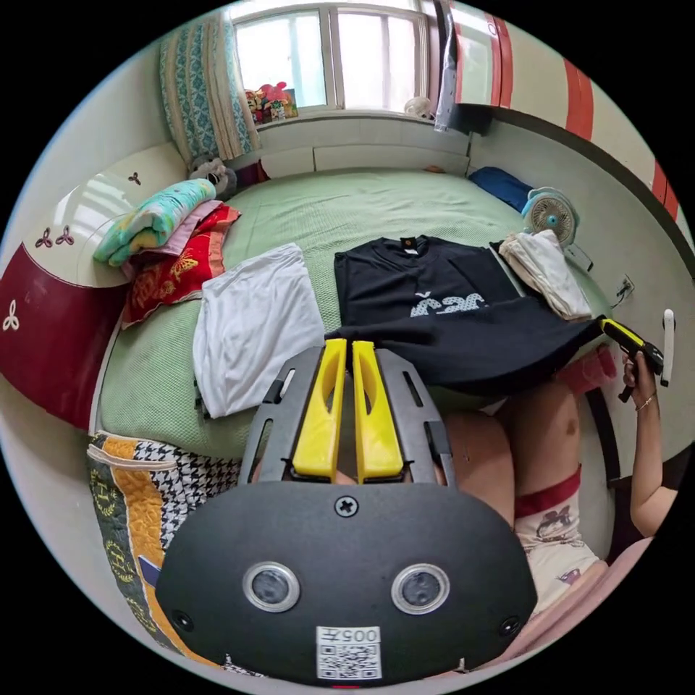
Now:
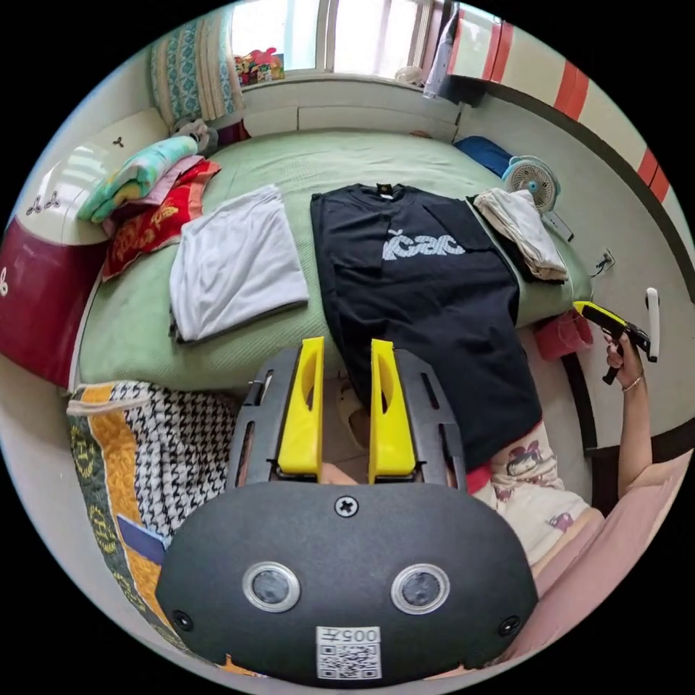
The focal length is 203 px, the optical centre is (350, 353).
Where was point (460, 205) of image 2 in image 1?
[485, 255]
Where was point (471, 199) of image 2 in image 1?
[496, 246]
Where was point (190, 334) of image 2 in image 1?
[217, 412]
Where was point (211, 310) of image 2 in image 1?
[238, 387]
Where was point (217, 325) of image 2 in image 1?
[244, 403]
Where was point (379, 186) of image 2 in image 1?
[403, 240]
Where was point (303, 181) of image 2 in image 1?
[325, 235]
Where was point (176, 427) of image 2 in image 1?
[202, 488]
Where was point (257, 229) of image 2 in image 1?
[281, 299]
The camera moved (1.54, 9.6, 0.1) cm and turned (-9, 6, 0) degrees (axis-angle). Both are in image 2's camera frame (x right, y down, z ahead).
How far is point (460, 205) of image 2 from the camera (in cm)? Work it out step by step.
Same point in image 1: (485, 255)
Lens distortion: too large to triangulate
Estimated depth ≈ 54.1 cm
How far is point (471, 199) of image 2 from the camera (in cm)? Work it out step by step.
Same point in image 1: (496, 246)
Lens distortion: too large to triangulate
Estimated depth ≈ 55.3 cm
